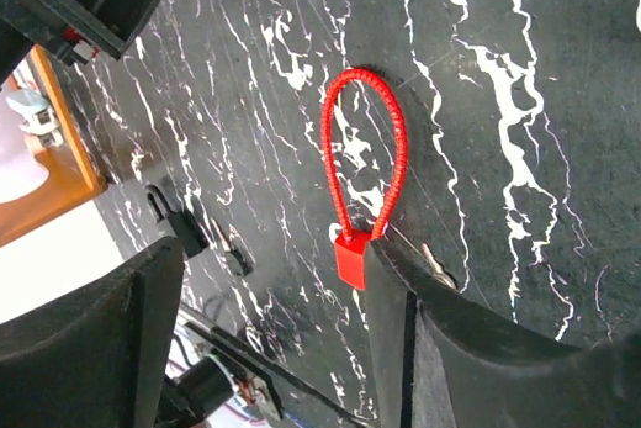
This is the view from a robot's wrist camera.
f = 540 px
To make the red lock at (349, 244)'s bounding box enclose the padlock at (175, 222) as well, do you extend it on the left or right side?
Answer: left
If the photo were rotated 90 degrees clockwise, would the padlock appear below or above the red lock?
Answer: above
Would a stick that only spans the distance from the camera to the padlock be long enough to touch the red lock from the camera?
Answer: yes
